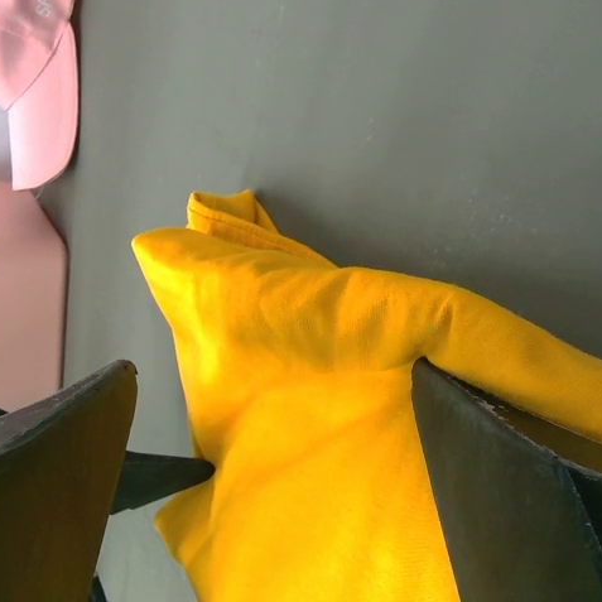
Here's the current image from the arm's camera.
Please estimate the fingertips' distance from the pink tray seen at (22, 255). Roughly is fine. Distance is 417 mm.
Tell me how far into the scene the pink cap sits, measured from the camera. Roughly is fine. 400 mm or so.
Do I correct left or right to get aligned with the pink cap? Left for the pink cap.
